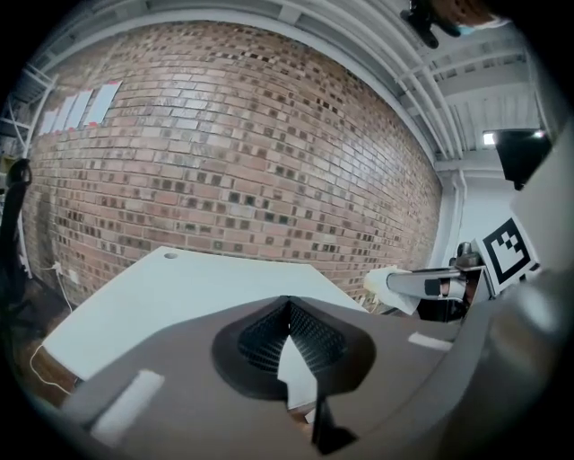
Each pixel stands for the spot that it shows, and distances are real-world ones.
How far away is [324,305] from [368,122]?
1312 millimetres

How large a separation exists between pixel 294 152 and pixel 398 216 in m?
1.18

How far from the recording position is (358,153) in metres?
0.81

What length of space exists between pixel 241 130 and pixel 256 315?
0.74 metres

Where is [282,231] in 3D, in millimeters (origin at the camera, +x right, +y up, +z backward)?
(-21, -10, -716)

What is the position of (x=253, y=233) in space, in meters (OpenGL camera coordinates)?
(-0.163, -0.018, -0.665)

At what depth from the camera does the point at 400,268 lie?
129.6 cm

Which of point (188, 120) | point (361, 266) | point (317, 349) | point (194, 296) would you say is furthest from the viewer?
point (361, 266)

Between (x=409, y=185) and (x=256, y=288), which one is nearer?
(x=256, y=288)

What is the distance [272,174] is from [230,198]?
0.773ft

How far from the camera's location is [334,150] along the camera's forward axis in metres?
0.74

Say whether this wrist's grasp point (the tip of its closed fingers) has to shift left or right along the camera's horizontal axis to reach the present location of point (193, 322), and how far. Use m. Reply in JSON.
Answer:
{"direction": "left", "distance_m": 0.061}

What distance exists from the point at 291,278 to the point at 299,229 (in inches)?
11.39

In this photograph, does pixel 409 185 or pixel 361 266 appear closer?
pixel 361 266

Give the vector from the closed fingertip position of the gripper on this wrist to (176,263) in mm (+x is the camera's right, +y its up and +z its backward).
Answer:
(-419, -75, -307)

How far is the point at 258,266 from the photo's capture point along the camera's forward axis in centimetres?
60.4

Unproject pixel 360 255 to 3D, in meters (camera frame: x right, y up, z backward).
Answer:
(0.586, -0.205, -0.969)

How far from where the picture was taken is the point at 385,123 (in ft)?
2.89

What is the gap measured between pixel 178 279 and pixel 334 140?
1.03 meters

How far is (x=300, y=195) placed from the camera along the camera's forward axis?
71.6 cm

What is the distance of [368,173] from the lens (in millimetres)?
868

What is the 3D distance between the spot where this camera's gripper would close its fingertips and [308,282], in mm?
483

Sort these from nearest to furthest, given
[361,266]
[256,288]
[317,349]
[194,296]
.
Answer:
1. [317,349]
2. [194,296]
3. [256,288]
4. [361,266]

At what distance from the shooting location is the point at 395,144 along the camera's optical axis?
964 mm

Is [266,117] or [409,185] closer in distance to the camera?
[266,117]

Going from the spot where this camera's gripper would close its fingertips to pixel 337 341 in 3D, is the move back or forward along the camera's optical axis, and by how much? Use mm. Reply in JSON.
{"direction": "back", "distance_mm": 54}

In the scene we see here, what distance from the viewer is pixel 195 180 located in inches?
20.85
